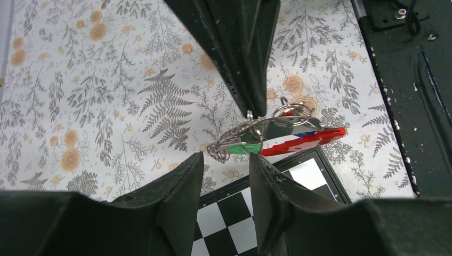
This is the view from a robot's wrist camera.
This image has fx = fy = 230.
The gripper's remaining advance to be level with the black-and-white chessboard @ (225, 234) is 8 mm.
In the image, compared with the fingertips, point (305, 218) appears lower.
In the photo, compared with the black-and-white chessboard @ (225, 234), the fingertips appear higher.
